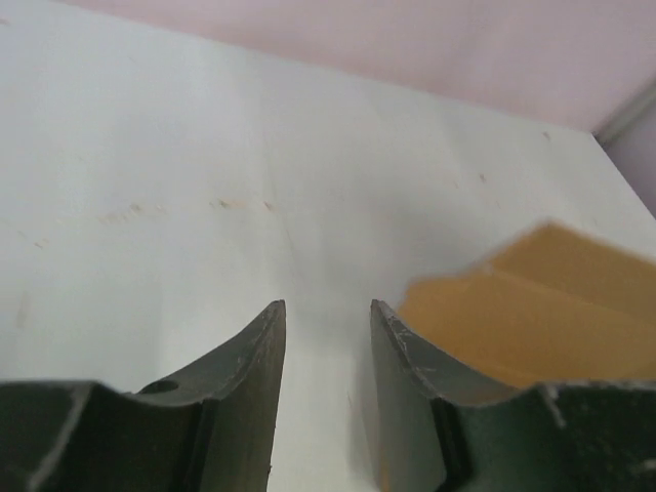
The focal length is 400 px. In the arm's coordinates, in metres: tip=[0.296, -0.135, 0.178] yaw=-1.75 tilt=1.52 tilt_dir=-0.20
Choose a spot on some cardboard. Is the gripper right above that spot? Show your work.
Cardboard: pixel (559, 306)
Where the gripper would land: (242, 415)
Gap right in the picture ≈ 0.171 m
Gap up in the picture ≈ 0.046 m
Picture right, in the arm's axes = (cos(yaw), sin(yaw)) = (cos(-1.75), sin(-1.75)) = (-0.178, -0.984)
Picture up, in the arm's axes = (-sin(yaw), cos(yaw)) = (0.984, -0.178)
Move = gap right * picture right + gap up * picture up = 0.171 * (-0.178, -0.984) + 0.046 * (0.984, -0.178) = (0.015, -0.176) m
New position = tip + move = (0.296, -0.135) + (0.015, -0.176) = (0.311, -0.311) m
Length of the move = sqrt(0.015^2 + (-0.176)^2) = 0.177 m
Lined up (within 0.02 m)? 0.177 >= 0.02, so no
